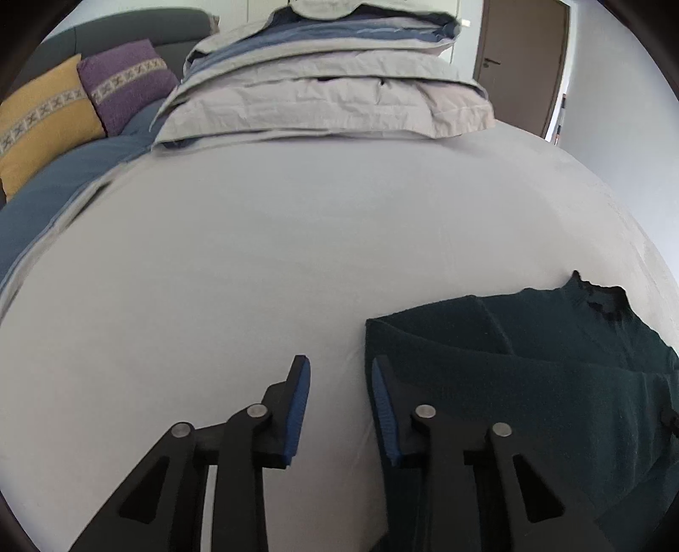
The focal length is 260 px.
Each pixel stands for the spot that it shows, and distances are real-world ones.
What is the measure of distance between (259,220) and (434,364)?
0.681 feet

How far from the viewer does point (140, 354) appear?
0.152 m

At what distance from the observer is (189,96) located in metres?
0.361

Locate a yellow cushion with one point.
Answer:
(38, 132)

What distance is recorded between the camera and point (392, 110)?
1.224 ft

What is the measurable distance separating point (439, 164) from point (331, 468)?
0.406 m

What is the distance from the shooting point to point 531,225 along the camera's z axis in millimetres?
267

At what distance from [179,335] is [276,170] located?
0.827 feet

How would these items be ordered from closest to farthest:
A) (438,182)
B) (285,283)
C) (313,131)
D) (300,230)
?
(285,283) < (300,230) < (438,182) < (313,131)

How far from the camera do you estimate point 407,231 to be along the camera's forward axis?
0.240m

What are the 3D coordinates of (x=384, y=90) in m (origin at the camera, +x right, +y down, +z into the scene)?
(0.083, -0.364, 0.362)

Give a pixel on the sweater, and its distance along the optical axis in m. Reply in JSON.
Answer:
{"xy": [531, 382], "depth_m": 0.139}

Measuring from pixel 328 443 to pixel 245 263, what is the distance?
0.155 m

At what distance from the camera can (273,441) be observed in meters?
0.069

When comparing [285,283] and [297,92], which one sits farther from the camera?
[297,92]

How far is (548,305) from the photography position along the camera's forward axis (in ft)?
0.586

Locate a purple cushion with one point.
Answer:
(123,85)

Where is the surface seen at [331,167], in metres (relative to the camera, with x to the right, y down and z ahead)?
(-0.009, -0.167, 0.322)

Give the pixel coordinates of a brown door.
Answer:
(522, 64)

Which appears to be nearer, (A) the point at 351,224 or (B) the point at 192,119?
(A) the point at 351,224

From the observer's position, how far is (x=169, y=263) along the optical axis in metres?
0.211
